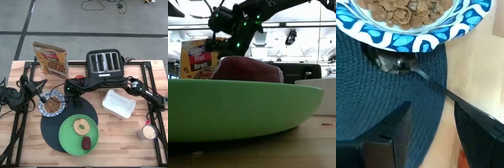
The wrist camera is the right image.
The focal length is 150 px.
The planar move that aligns the end effector with the dark spoon at (396,64) is 1.5 in left and 0.6 in up.
Looking down the gripper's axis, the fingertips are behind the dark spoon at (396,64) by 2.7 in.
